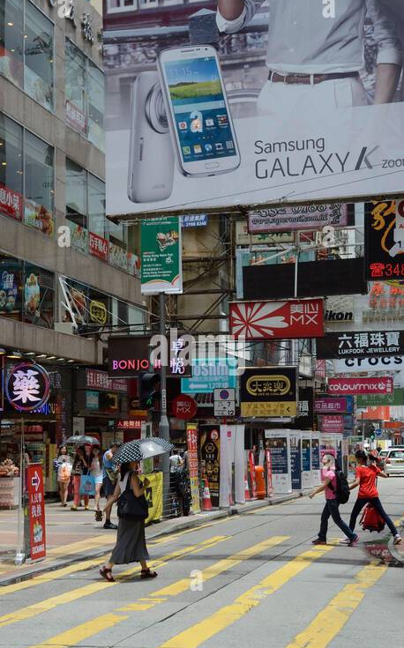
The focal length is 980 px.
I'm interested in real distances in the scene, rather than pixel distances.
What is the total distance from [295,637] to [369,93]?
31.6 ft

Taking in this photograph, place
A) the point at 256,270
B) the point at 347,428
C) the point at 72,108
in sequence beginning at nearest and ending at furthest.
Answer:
the point at 256,270, the point at 72,108, the point at 347,428

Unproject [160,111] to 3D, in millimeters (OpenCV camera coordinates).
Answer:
(-743, -3748, 17728)

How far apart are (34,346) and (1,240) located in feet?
11.3

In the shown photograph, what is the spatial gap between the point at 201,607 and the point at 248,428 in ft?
144

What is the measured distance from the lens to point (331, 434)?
57.8 m

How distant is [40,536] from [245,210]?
650 cm

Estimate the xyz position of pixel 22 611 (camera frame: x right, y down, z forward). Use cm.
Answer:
(-213, 340, 1144)

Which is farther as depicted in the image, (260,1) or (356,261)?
(356,261)

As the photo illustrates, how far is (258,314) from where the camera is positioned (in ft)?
67.2

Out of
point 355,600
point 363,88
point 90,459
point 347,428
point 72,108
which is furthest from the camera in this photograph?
point 347,428

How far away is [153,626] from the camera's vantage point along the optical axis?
10151 mm

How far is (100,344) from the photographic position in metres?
36.1

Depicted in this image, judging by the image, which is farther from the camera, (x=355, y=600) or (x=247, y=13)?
(x=247, y=13)

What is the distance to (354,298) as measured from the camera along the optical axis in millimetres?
67017

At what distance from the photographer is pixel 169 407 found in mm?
32350

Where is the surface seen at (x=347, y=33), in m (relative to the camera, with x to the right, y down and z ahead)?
(2.40, -4.76, 16.54)

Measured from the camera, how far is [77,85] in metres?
36.9

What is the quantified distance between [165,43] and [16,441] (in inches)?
663

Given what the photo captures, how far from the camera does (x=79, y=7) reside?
37.0 meters

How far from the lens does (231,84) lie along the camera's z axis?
17.0m

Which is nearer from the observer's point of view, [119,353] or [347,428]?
[119,353]

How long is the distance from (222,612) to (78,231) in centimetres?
2618
